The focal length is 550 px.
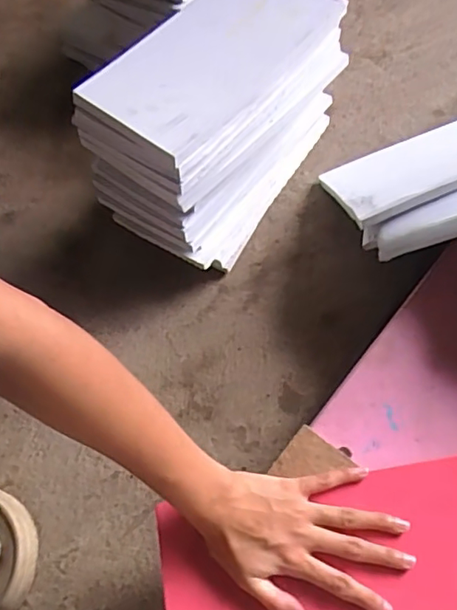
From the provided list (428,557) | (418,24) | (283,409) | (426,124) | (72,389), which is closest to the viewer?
(72,389)

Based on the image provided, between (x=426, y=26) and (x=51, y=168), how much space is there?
623 millimetres

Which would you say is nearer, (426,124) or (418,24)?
(426,124)

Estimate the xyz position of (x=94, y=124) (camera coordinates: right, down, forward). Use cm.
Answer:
(-13.0, -17.5, 52.7)

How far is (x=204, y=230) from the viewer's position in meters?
0.596

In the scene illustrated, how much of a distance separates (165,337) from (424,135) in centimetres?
42.3

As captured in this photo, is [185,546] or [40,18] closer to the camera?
[185,546]

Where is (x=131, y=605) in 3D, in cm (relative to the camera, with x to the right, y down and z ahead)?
(-9.1, 28.2, 51.1)

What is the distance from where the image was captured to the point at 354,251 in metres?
0.664

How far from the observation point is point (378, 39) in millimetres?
863

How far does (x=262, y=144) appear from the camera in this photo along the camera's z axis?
594 millimetres

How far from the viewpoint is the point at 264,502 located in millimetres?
438

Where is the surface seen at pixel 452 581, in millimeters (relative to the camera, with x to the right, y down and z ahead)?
(175, 216, 435)

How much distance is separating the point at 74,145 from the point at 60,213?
0.093 m

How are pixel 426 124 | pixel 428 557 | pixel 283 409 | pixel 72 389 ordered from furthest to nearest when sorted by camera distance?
pixel 426 124 → pixel 283 409 → pixel 428 557 → pixel 72 389

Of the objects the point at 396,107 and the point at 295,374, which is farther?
the point at 396,107

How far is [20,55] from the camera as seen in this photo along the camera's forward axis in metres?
0.873

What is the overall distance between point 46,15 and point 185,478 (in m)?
0.847

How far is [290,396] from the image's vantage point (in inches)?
23.60

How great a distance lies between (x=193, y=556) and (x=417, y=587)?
6.97 inches

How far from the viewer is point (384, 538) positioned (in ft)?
1.469

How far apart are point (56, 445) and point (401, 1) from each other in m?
0.861

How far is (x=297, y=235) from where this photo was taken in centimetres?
68.5
